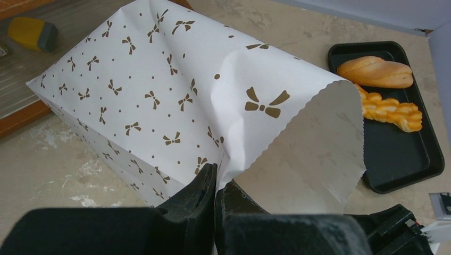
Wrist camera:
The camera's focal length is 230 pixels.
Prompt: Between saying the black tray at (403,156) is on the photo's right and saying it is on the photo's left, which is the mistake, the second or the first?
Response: the second

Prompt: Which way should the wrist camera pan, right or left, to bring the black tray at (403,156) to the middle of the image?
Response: right

